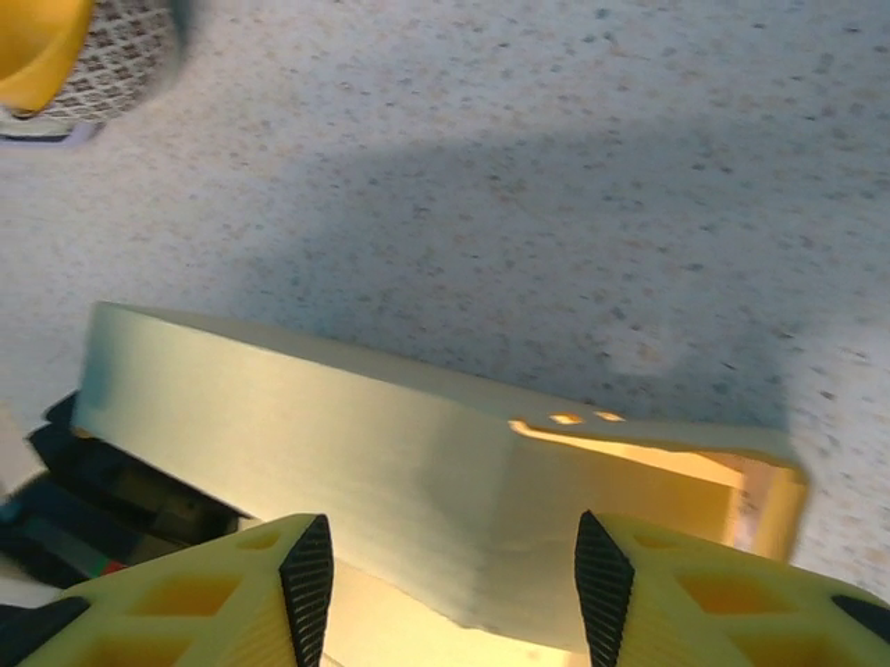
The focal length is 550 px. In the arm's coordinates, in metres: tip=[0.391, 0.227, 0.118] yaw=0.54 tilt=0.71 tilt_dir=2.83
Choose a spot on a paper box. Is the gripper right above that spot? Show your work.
Paper box: at (348, 445)
Going straight down, the gripper lands at: (479, 527)
Error right in the picture ≈ -0.032 m
Error up in the picture ≈ 0.013 m
Picture right, in the arm's axes = (cos(yaw), sin(yaw)) = (cos(0.54), sin(0.54)) = (0.858, 0.514)
Picture up, in the arm's axes = (-sin(yaw), cos(yaw)) = (-0.514, 0.858)
Move = error right × picture right + error up × picture up = -0.032 × (0.858, 0.514) + 0.013 × (-0.514, 0.858) = (-0.034, -0.005) m
Goal = tip + move = (0.391, 0.227) + (-0.034, -0.005) = (0.357, 0.222) m
Distance to move = √((-0.034)² + (-0.005)²) = 0.034 m
Lined up (within 0.02 m)? 0.034 ≥ 0.02, so no
